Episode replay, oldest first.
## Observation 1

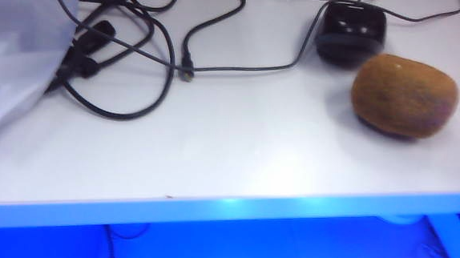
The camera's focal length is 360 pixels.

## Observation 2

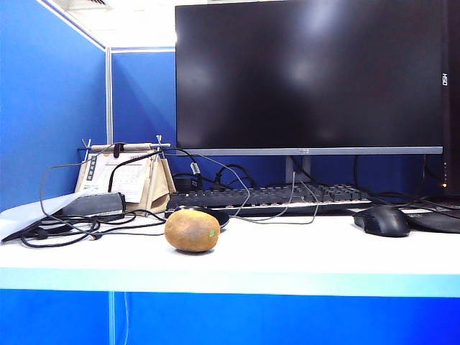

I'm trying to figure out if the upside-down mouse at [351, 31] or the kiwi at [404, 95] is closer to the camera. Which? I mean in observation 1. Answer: The kiwi
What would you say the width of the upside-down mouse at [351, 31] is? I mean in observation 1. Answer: Around 5.2 centimeters
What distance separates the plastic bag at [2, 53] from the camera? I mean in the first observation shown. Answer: Around 26.2 centimeters
